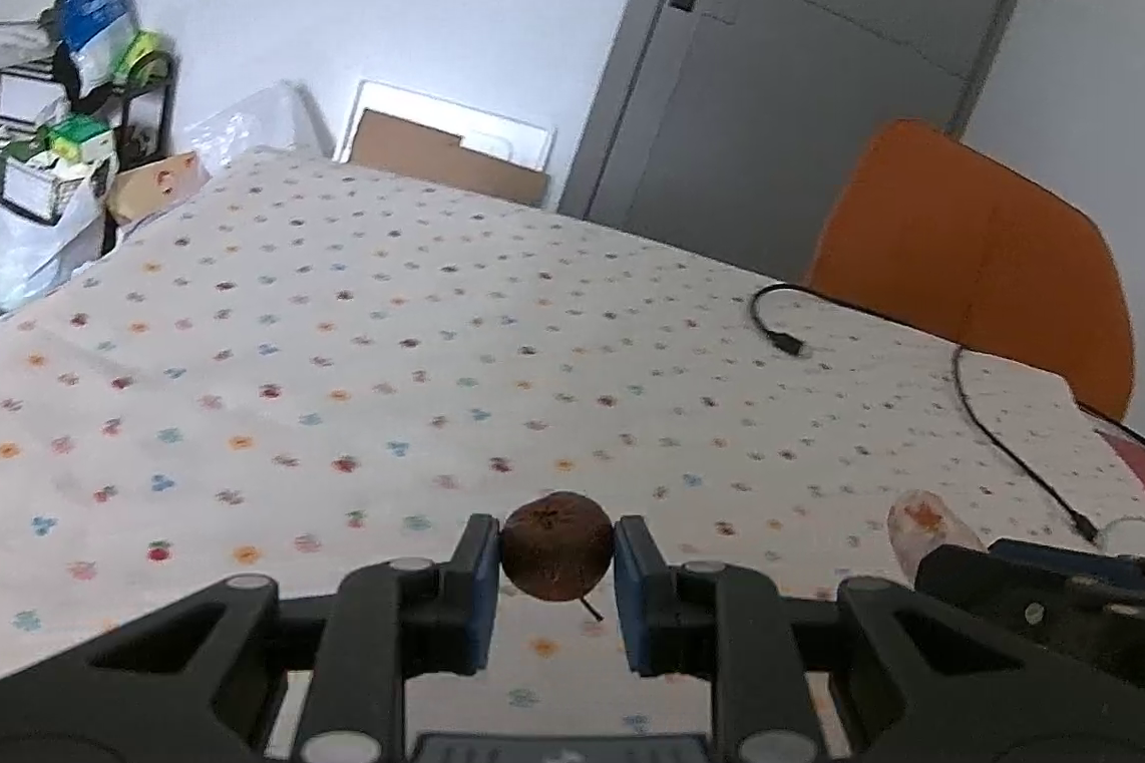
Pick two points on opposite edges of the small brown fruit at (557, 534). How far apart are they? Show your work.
Physical size ≈ 2.2 cm
Edges: (544, 602), (566, 492)
Size in pixels = √((566 − 544)² + (602 − 492)²) = 112 px
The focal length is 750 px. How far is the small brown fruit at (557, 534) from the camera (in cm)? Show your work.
Distance from the camera = focal length × physical size ÷ size in pixels = 750 × 2.2 ÷ 112 = 14.7 cm
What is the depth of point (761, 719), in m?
0.065
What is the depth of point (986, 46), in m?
1.507
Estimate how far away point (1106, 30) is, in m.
1.121
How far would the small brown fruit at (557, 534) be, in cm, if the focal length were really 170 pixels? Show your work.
Distance from the camera = focal length × physical size ÷ size in pixels = 170 × 2.2 ÷ 112 = 3.3 cm
